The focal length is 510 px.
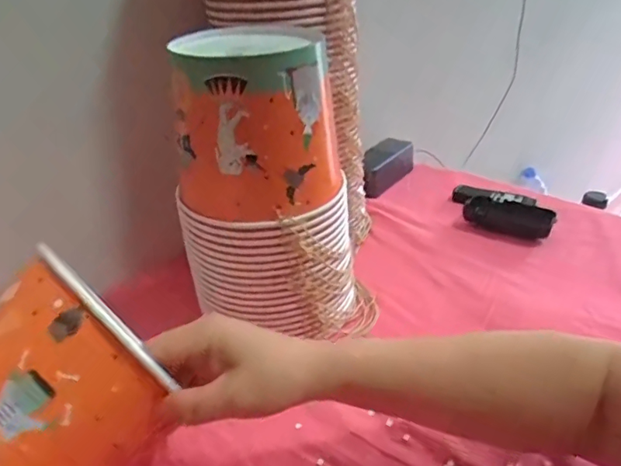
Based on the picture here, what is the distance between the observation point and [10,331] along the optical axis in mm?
293

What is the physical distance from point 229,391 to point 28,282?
0.450ft

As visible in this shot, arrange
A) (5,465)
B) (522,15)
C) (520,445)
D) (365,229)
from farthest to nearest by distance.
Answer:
(522,15) > (365,229) > (520,445) > (5,465)

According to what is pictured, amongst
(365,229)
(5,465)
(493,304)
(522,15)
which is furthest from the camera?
(522,15)

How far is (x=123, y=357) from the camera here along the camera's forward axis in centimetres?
29.2

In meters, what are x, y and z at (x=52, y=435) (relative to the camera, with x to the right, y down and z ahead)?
(-0.143, 0.112, 0.283)

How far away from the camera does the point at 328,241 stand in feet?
1.519

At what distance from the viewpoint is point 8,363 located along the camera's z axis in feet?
0.932

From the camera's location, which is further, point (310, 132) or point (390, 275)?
point (390, 275)

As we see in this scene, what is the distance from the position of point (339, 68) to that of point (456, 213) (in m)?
0.284

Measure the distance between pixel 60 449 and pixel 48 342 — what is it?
0.060m

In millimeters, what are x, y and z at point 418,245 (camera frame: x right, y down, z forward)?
(141, 16, 662)

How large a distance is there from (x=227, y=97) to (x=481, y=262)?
37.7 cm

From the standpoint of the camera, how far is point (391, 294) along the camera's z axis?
573mm

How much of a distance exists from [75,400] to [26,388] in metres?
0.026

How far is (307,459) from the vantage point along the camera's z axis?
39.9cm

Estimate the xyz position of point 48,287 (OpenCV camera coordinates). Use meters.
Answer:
(-0.155, 0.032, 0.301)

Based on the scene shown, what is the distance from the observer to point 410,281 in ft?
1.942

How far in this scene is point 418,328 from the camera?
0.531 meters

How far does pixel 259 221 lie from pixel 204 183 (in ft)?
0.186

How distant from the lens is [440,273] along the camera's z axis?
23.59 inches

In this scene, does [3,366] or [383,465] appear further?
[383,465]

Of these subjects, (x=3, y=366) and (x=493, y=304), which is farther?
(x=493, y=304)
